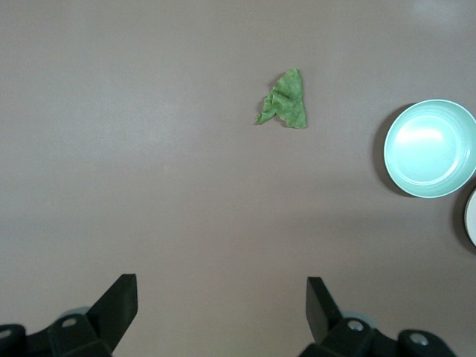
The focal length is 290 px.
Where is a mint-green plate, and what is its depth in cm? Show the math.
Position in the image: (430, 141)
Endpoints: (429, 100), (429, 197)
Apparent span = 197 − 100 = 97 px
Actual span ≈ 19.8 cm
Distance = focal length × actual span / apparent span = 290 × 19.8 / 97 = 59.2 cm
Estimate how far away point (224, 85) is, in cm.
58.8
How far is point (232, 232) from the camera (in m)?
0.623
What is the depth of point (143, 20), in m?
0.573
